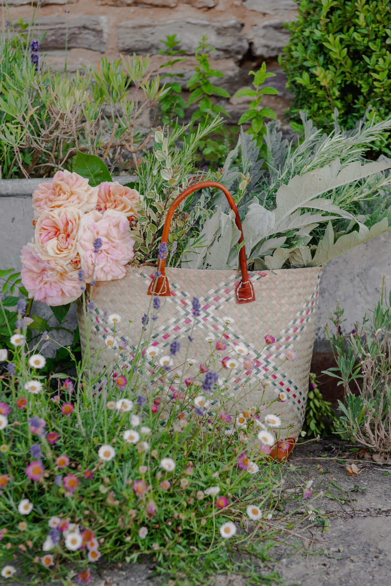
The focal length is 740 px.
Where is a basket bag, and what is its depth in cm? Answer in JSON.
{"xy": [218, 308], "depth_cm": 134.2}
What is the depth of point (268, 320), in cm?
137.4
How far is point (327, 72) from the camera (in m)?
1.721
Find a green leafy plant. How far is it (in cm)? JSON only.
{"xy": [257, 108], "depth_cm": 175.8}
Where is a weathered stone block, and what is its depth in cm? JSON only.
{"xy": [184, 33], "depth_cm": 214.3}
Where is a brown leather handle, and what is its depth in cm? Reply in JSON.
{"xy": [161, 279], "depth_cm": 131.5}
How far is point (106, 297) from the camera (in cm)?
137.6
